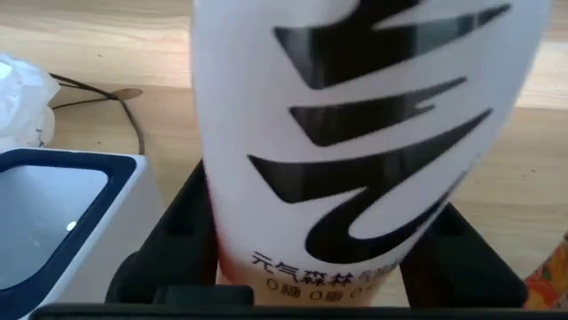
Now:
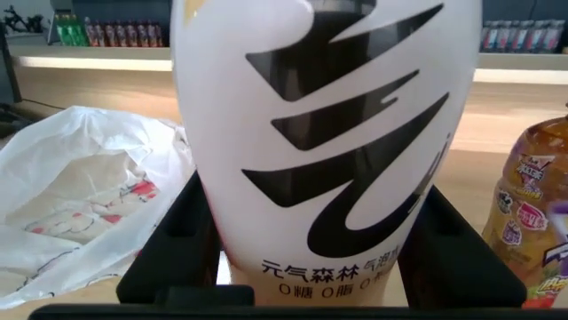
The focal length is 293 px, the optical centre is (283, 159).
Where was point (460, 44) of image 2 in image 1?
moved
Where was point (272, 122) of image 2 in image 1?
moved
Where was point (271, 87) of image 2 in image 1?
moved
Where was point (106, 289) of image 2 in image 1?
out of view
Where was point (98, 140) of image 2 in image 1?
out of view
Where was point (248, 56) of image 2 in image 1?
moved
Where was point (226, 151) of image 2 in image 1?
moved
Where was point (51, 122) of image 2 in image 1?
out of view
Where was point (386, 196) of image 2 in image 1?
moved
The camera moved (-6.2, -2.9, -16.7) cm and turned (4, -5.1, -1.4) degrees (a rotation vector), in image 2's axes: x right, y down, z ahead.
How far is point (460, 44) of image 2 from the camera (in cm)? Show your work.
In image 1: it moved, so can't triangulate
Depth by eye ≈ 5.5 cm
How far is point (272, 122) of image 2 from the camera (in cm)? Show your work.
In image 1: it moved, so can't triangulate
Depth by eye ≈ 5.6 cm
